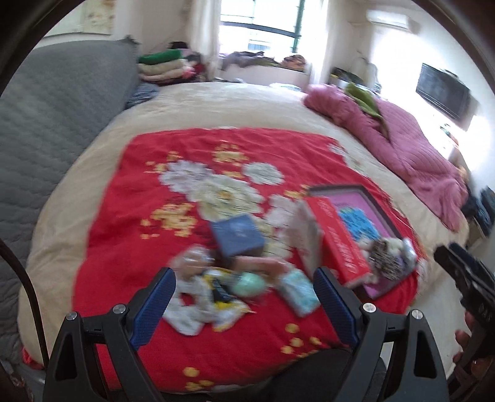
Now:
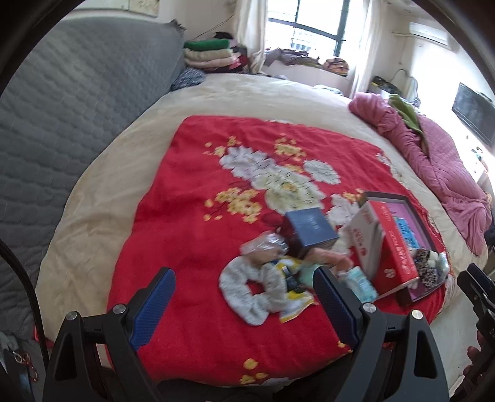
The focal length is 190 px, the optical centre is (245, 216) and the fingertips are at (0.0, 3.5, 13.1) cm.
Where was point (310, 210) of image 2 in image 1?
[238, 218]
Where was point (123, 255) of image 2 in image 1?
[79, 279]
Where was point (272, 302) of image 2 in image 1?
[203, 313]
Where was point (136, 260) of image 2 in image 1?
[89, 283]
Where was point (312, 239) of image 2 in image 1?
[235, 248]
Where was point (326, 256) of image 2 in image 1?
[257, 263]
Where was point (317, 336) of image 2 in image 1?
[256, 343]
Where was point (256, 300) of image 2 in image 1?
[188, 312]
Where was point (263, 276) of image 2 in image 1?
[191, 288]
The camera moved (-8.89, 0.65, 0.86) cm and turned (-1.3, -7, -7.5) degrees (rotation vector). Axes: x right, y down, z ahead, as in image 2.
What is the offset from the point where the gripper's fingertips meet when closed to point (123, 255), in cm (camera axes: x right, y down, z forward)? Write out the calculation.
In image 1: (79, 279)
Lens distortion: too large to triangulate
Estimated depth ≈ 26.6 cm
Right of the camera ≈ -20.5 cm
Down from the camera ≈ 6.5 cm
Offset = (right, down, depth) − fingertips = (-20.5, 6.5, 26.6) − (0.0, 3.5, 13.1) = (-20.5, 3.0, 13.5) cm
Between the fingers? no
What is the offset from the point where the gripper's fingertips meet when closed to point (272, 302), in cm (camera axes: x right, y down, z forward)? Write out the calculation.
In image 1: (203, 313)
Lens distortion: too large to triangulate
Estimated depth ≈ 25.1 cm
Right of the camera ≈ 3.8 cm
Down from the camera ≈ 12.4 cm
Offset = (right, down, depth) − fingertips = (3.8, 12.4, 25.1) − (0.0, 3.5, 13.1) = (3.8, 8.9, 12.0) cm
Between the fingers? no
